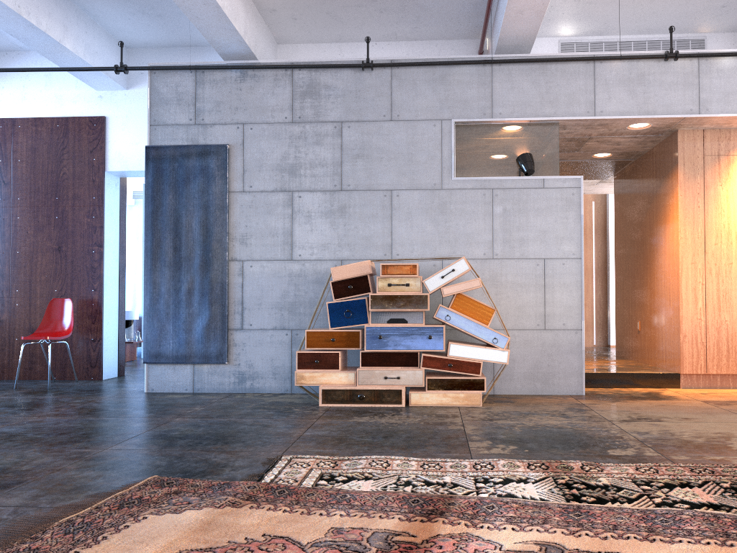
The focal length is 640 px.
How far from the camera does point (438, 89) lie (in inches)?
250

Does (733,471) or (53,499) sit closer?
(53,499)

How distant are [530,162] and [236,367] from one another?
11.7ft

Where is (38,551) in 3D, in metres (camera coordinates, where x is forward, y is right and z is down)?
(2.20, -1.23, 0.90)

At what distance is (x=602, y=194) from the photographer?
1109cm

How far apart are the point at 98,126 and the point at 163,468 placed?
5.62 metres

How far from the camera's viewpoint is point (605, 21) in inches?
273

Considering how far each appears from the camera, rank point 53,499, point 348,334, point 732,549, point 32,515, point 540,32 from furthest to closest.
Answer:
point 540,32 → point 348,334 → point 53,499 → point 32,515 → point 732,549

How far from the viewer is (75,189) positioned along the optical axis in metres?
7.61

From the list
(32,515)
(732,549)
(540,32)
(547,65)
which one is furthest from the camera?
(540,32)

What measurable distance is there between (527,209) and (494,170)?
532mm

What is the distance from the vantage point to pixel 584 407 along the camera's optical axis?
5451 mm

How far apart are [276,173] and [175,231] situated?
1.18 m

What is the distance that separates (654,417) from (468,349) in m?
1.58

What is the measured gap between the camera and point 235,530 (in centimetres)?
236

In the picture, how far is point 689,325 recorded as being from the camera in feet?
21.8

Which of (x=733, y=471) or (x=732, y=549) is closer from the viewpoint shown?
(x=732, y=549)

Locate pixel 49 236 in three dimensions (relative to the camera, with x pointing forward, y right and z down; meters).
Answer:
(7.62, -4.14, -0.64)

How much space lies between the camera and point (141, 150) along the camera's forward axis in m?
7.61

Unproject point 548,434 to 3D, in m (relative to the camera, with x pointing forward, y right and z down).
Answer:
(4.29, 1.03, 0.97)

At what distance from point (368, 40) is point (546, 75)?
1.80 m

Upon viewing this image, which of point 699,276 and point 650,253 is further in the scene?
point 650,253

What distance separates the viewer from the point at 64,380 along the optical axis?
7525 mm
